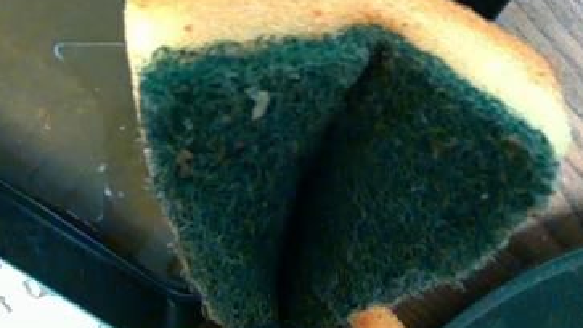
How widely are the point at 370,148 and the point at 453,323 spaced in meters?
0.20

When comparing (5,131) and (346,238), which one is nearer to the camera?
(346,238)

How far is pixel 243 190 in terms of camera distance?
6.3cm

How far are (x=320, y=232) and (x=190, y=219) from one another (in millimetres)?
19

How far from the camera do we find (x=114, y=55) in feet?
0.62

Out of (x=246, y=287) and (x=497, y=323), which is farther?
(x=497, y=323)

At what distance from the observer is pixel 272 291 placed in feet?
0.24

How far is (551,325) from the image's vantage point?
0.854 feet

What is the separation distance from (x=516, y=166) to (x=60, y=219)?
180 mm

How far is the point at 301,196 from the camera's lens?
7.2 centimetres

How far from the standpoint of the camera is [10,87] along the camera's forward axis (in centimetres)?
18.3

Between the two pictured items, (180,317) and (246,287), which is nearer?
(246,287)

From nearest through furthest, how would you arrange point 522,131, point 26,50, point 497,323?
point 522,131 < point 26,50 < point 497,323

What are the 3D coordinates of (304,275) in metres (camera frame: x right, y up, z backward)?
(0.002, -0.015, -0.074)

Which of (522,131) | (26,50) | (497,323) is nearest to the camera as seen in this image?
(522,131)

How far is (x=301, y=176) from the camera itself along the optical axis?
0.228ft

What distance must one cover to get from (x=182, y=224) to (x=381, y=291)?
0.085 feet

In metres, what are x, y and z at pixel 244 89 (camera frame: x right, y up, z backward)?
(-0.005, 0.008, -0.056)

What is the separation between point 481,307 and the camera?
9.56 inches

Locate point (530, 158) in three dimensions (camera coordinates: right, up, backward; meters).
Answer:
(0.026, 0.001, -0.057)

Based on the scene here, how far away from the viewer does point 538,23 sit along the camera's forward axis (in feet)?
0.75

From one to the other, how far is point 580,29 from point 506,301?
0.13 meters
